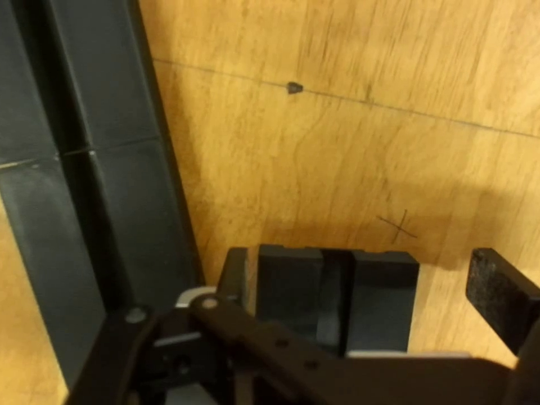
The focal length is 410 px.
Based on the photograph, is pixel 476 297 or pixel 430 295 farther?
pixel 430 295

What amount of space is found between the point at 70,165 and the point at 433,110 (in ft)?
0.459

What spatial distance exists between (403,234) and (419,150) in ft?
0.116

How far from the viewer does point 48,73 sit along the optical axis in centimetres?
14.9

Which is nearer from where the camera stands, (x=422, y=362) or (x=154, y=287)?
(x=422, y=362)

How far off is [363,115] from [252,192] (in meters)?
0.053

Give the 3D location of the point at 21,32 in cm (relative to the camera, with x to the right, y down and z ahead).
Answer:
(-8.4, -5.7, 14.2)

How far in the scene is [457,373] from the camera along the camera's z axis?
8.9cm

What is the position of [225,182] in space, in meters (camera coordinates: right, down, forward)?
(-0.018, -0.008, 0.167)

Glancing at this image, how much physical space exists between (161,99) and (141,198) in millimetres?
38

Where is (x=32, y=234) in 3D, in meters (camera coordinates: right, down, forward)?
(-0.088, 0.012, 0.156)

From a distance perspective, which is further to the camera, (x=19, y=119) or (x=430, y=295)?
(x=430, y=295)

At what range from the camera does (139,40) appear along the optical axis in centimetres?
14.5

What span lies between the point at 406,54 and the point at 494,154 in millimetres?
54

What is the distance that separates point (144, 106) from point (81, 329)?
9.1 cm

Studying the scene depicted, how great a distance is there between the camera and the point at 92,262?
0.159 metres

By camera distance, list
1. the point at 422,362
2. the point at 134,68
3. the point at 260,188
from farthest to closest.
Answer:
the point at 260,188, the point at 134,68, the point at 422,362

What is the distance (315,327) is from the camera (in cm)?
16.8

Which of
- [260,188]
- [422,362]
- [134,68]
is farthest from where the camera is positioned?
[260,188]

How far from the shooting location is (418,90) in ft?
0.522

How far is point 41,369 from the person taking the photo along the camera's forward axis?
187 mm

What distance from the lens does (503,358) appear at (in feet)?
0.609

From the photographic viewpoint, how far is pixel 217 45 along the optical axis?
155mm
